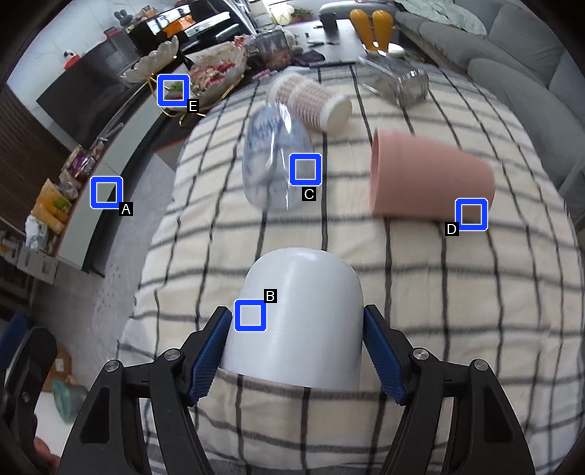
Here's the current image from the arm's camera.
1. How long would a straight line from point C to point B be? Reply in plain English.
They're about 13.8 cm apart.
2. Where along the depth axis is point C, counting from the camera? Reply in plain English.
Point C sits about 18.4 cm away.
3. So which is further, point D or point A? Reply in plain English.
My answer is point A.
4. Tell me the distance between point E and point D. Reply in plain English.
Roughly 76.9 cm.
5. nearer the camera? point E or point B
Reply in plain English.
That's point B.
